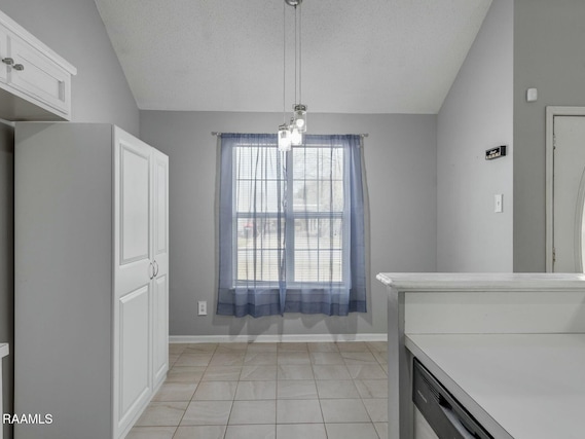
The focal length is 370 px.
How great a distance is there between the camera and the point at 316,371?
120 inches

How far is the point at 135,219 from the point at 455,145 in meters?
2.78

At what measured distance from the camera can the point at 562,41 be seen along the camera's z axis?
2.55 metres

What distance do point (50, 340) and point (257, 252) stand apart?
6.57 feet

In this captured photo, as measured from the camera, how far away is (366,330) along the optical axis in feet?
12.5

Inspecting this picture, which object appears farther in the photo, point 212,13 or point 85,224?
point 212,13

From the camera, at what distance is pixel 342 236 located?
3.73 metres

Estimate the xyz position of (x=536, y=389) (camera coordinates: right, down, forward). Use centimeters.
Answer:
(58, 41, 90)

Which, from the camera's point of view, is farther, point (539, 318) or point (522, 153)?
point (522, 153)

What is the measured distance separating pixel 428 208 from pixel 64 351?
328 cm

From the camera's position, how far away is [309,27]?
9.64 feet

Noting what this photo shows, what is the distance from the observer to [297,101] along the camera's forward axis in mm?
3596

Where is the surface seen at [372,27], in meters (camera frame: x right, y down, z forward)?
(0.63, -1.51, 2.94)

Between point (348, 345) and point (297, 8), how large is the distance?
9.81 ft

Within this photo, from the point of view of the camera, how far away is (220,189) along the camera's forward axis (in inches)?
145

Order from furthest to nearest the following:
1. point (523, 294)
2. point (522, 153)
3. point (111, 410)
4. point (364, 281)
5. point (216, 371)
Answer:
point (364, 281) → point (216, 371) → point (522, 153) → point (111, 410) → point (523, 294)

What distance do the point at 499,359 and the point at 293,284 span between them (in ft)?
8.85

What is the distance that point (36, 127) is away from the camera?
1.90m

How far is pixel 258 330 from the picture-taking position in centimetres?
376

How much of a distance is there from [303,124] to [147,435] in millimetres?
2022

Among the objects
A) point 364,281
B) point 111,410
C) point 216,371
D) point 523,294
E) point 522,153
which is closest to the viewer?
point 523,294

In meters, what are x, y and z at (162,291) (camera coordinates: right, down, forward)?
(-0.96, 0.53, 2.76)

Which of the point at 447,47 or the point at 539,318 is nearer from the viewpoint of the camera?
the point at 539,318
